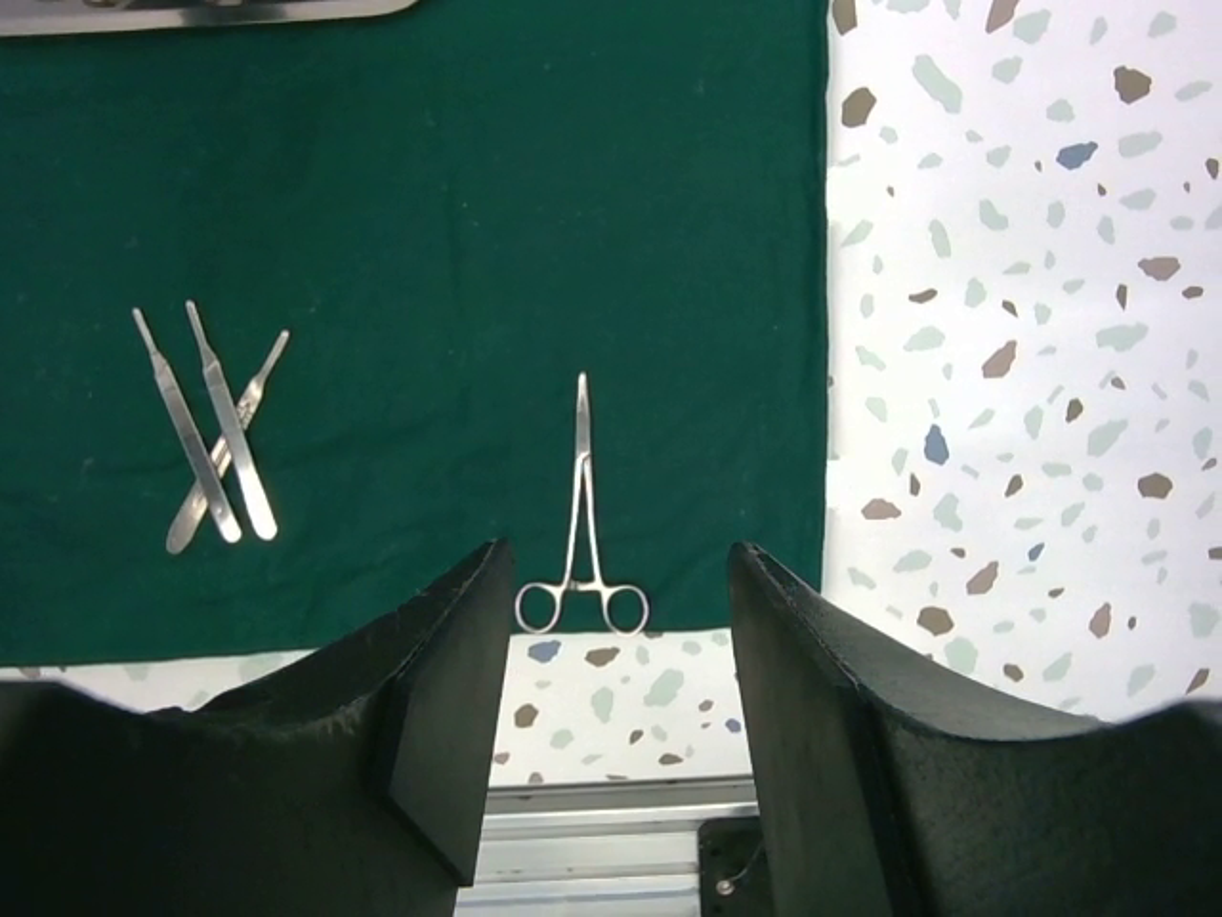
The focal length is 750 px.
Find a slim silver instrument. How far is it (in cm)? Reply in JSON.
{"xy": [188, 434], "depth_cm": 38.1}
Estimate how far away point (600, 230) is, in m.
0.362
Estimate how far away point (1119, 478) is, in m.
0.398
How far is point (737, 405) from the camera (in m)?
0.382
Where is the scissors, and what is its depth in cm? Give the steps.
Pixel: (583, 457)
Opposite edges: (581, 590), (586, 380)
Size in pixels = sqrt((586 - 581)^2 + (590 - 380)^2) = 210 px
Actual size ≈ 11.1 cm
Depth = focal length * actual size / size in pixels = 750 * 11.1 / 210 = 39.6 cm
